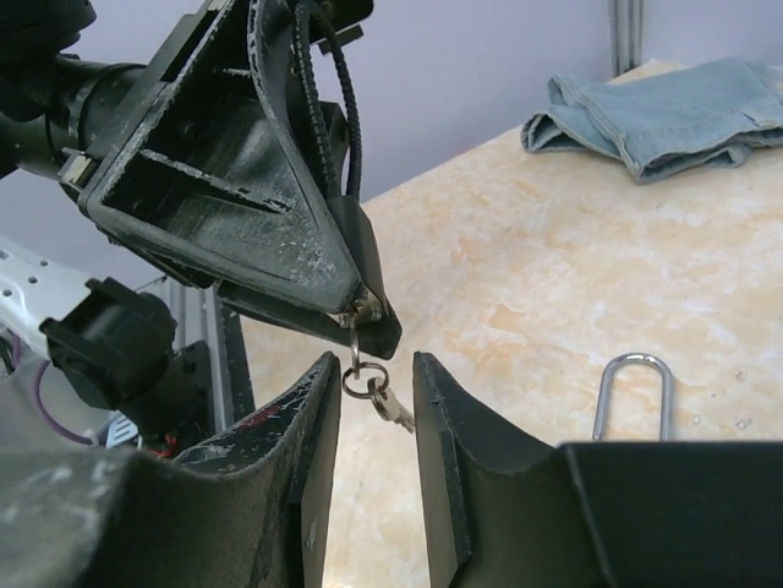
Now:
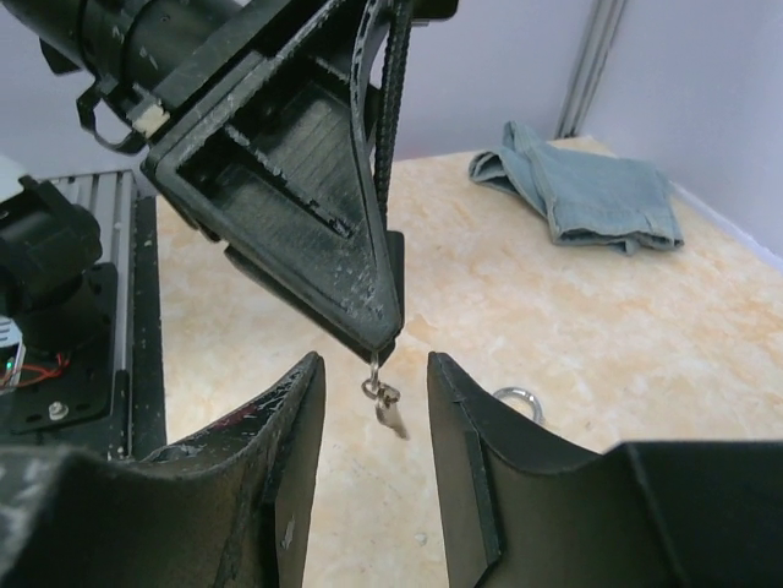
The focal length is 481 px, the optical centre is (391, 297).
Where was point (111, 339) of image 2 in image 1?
[210, 410]
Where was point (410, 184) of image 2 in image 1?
[464, 178]
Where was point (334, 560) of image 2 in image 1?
out of view
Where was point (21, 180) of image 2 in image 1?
[87, 284]
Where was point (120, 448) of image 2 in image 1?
hidden
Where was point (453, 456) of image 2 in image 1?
on the gripper
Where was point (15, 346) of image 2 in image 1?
[135, 437]
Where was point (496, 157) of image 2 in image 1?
[545, 117]
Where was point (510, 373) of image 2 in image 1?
[622, 338]
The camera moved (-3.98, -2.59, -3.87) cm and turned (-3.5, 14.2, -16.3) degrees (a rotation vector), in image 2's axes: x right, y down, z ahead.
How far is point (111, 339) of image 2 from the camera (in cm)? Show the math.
Same point in image 1: (210, 410)
Lens distortion: small
With the camera's turn undone = (210, 410) rotated by (3.5, -14.2, 16.3) degrees = (35, 313)
Shift in x = 35 − 111 = -76 px
Pixels from centre = 35 − 391 = -356 px
Depth = (focal length × move right − pixels from centre × move ahead) / shift = (481 × (-3.98) − (-356) × (-3.87)) / (-76) = (-1914.38 − 1377.72) / (-76) = -3292.1 / (-76) = 43.3 cm
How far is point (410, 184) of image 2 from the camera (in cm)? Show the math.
Same point in image 1: (464, 178)
Lens distortion: small
With the camera's turn undone = (464, 178) rotated by (3.5, -14.2, 16.3) degrees = (381, 157)
Shift in x = 381 − 410 = -29 px
Pixels from centre = 381 − 391 = -10 px
Depth = (focal length × move right − pixels from centre × move ahead) / shift = (481 × (-3.98) − (-10) × (-3.87)) / (-29) = (-1914.38 − 38.7) / (-29) = -1953.08 / (-29) = 67.3 cm
